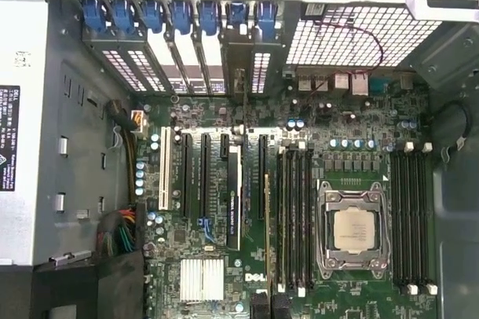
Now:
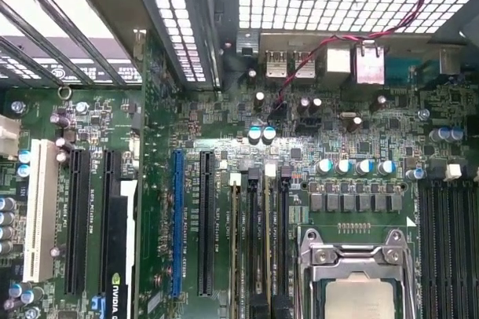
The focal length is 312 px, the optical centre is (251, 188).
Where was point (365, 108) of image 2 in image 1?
[357, 109]
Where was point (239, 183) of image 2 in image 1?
[282, 153]
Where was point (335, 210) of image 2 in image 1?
[339, 170]
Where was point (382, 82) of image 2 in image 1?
[367, 94]
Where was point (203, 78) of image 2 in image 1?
[262, 91]
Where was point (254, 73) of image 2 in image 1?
[291, 88]
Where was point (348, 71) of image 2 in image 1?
[347, 87]
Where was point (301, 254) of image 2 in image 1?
[319, 196]
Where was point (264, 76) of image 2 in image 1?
[296, 89]
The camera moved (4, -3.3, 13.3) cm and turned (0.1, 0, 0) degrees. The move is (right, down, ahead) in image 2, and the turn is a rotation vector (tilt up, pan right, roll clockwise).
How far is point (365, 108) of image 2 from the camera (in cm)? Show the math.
Same point in image 1: (357, 109)
Lens distortion: small
With the camera's turn undone = (357, 109) rotated by (-0.1, 0, 0) degrees = (357, 110)
Disparity in x = 357 − 365 = -8 px, too small to triangulate
Estimated depth ≈ 21.0 cm
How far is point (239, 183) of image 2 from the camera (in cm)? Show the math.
Same point in image 1: (282, 153)
Lens distortion: small
With the camera's turn undone = (282, 153) rotated by (-0.1, 0, 0) degrees = (282, 154)
Disparity in x = 282 − 239 = 43 px
Pixels from centre = 282 − 251 = 31 px
Depth = (focal length × move right − pixels from centre × move ahead) ÷ disparity = (312 × 4 − 31 × 13.3) ÷ 43 = (1248 − 412.3) ÷ 43 = 835.7 ÷ 43 = 19.4 cm
